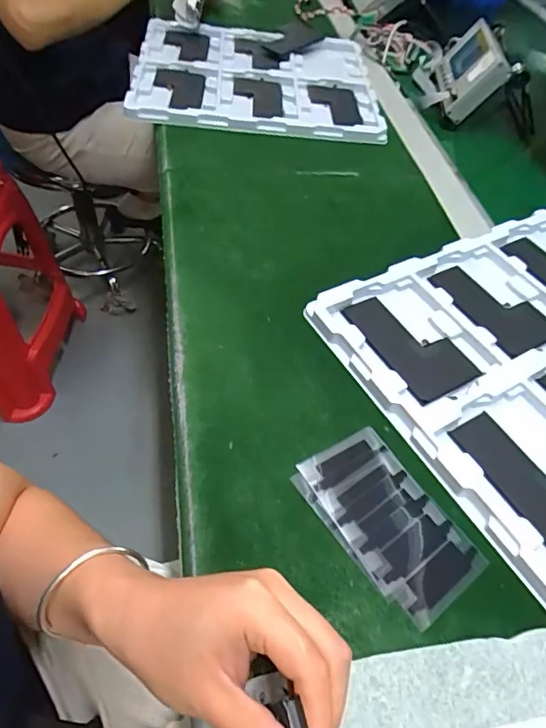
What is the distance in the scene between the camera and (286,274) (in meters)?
0.44

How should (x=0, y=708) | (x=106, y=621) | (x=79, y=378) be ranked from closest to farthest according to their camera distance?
1. (x=106, y=621)
2. (x=0, y=708)
3. (x=79, y=378)

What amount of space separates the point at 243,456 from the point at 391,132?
1.631ft

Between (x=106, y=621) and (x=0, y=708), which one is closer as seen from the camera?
(x=106, y=621)

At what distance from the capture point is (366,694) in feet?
0.84

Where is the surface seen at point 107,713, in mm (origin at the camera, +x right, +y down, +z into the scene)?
(-136, 287, 399)

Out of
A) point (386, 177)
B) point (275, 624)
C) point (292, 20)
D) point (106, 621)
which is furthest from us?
point (292, 20)

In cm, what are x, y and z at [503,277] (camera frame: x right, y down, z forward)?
(21.9, -8.2, 46.3)

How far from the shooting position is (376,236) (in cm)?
50.4

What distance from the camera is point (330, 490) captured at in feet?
1.06

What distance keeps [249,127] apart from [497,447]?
46.4 cm

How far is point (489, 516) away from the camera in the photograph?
0.32m

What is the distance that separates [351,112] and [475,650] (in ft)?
2.21

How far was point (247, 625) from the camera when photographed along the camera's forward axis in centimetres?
20.7

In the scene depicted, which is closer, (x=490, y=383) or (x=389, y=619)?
(x=389, y=619)

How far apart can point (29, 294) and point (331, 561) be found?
4.061ft

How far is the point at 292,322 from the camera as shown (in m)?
0.41

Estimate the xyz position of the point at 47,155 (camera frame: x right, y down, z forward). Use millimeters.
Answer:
(-449, -415, 969)

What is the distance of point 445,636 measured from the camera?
0.914 ft

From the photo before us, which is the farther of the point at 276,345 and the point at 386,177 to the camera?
the point at 386,177

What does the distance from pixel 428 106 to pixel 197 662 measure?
0.71 meters

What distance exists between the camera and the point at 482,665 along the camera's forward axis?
0.892 feet

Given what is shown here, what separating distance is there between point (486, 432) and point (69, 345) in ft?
4.04
